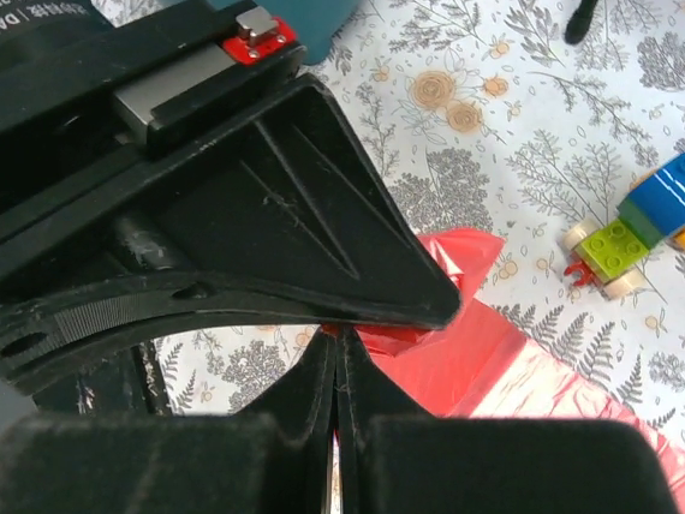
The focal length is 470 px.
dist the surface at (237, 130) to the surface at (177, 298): 0.041 metres
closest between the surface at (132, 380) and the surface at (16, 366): the surface at (16, 366)
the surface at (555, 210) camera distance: 0.385 metres
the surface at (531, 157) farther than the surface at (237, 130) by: 0.289 metres
